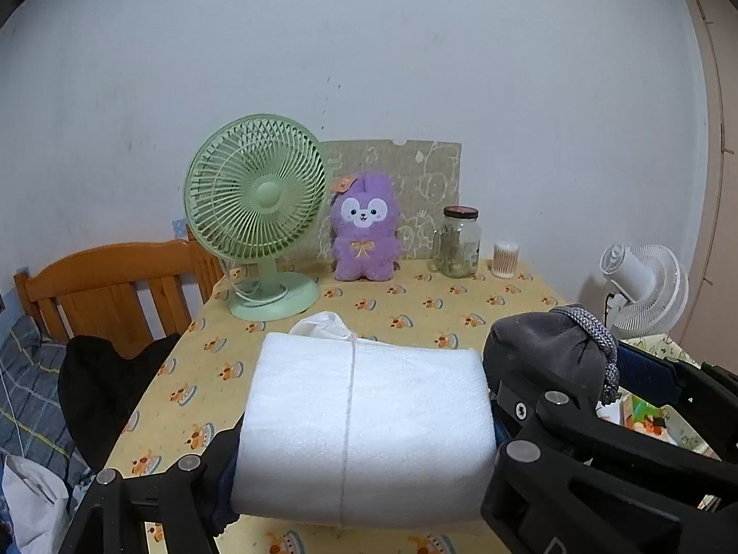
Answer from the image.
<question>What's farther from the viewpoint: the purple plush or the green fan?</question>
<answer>The purple plush.</answer>
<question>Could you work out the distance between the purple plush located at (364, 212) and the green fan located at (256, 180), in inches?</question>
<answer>10.5 in.</answer>
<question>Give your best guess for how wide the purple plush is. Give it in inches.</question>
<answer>4.8 in.</answer>
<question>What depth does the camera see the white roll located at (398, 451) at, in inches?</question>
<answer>3.2 in.</answer>
